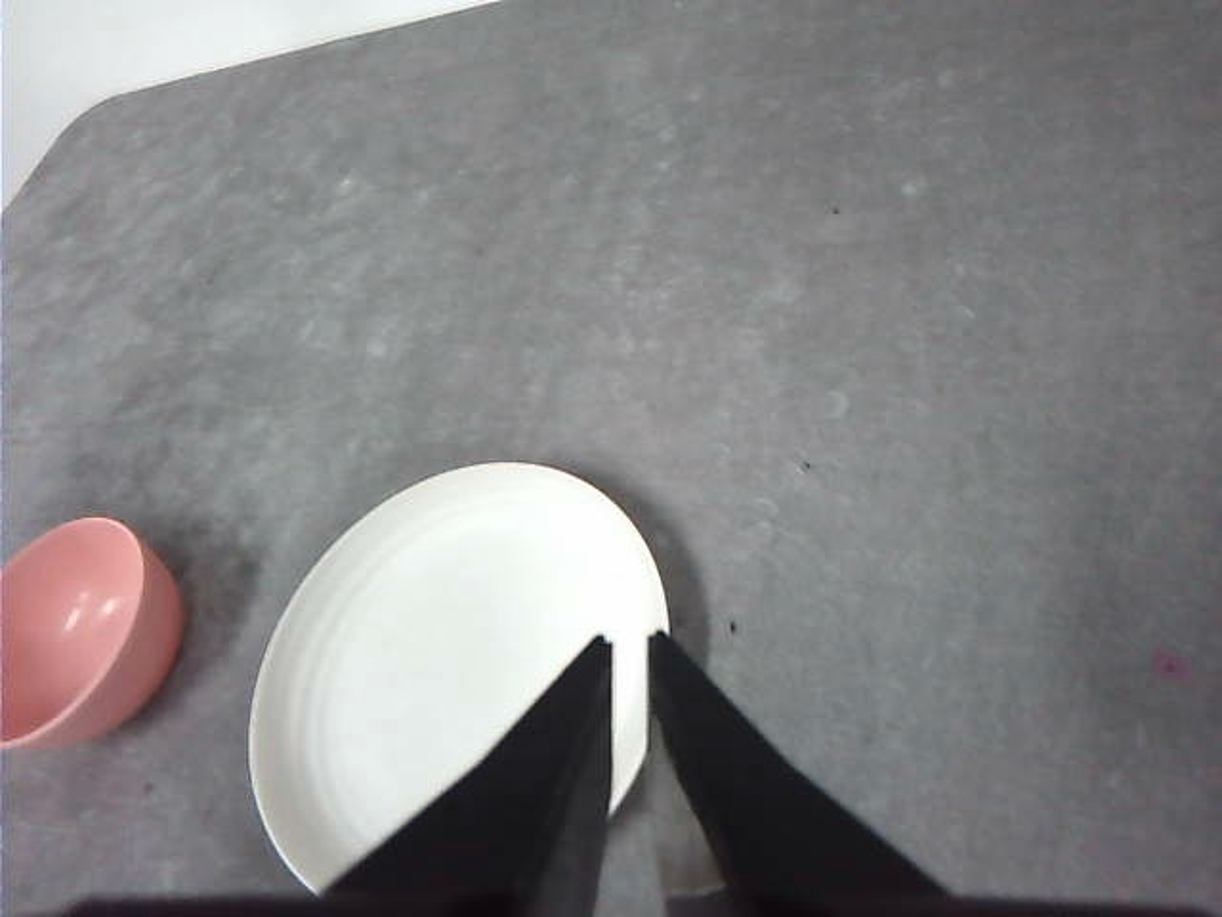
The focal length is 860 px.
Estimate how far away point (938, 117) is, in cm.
48.4
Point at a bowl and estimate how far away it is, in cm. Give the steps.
Position in the image: (77, 627)
Endpoints: (92, 518), (92, 738)
Size in pixels = 738 - 518 = 220 px
Real size: about 11.8 cm
Depth = focal length * real size / size in pixels = 860 * 11.8 / 220 = 46.1 cm
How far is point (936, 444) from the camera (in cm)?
37.9
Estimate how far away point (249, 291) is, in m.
0.62
